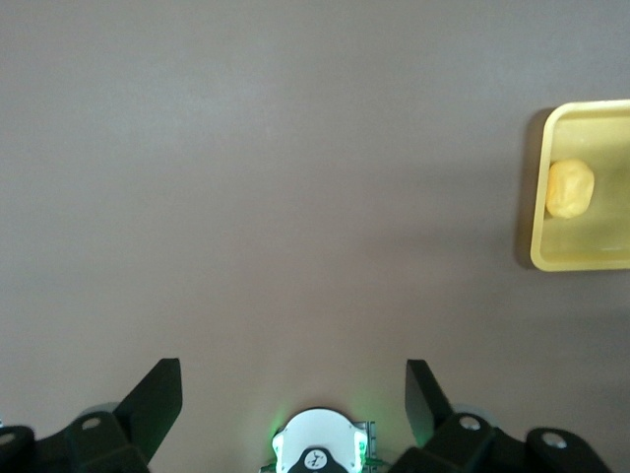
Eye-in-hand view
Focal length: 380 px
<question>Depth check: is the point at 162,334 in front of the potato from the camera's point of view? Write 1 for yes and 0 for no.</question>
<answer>0</answer>
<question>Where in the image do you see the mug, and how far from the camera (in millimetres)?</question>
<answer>Not in frame.</answer>
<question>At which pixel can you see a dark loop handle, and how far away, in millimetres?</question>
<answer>No dark loop handle in view.</answer>
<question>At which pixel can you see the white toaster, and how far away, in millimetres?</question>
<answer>Not in this picture.</answer>
